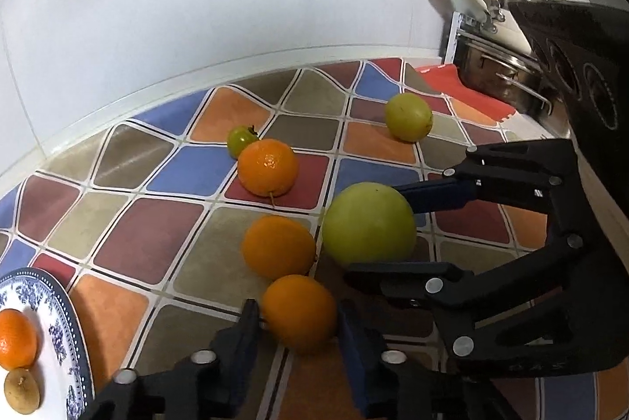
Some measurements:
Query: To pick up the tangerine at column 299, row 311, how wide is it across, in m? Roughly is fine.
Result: Around 0.03 metres, I'd say.
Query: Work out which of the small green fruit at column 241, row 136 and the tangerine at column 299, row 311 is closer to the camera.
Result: The tangerine sits closer.
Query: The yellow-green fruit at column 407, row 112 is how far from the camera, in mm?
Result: Close to 209 millimetres.
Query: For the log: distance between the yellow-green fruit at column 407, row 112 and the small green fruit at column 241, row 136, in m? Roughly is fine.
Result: It's about 0.15 metres.
